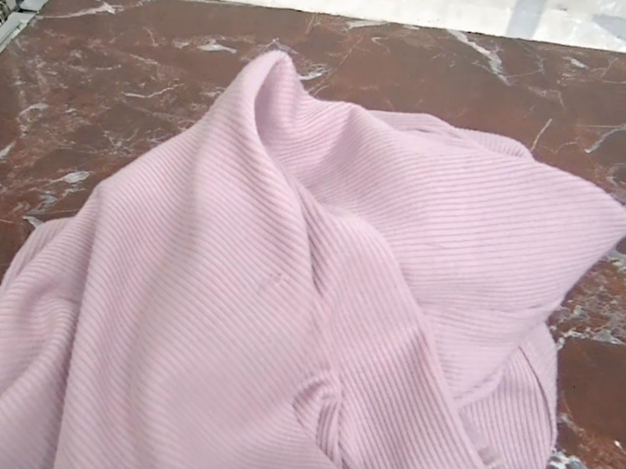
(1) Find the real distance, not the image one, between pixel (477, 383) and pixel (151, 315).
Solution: 3.7 inches
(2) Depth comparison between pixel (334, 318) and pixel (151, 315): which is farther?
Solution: pixel (334, 318)
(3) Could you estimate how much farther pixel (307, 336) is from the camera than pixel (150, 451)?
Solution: 1.0 inches
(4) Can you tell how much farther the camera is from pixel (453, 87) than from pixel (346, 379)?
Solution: 8.0 inches
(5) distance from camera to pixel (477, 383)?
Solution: 6.6 inches
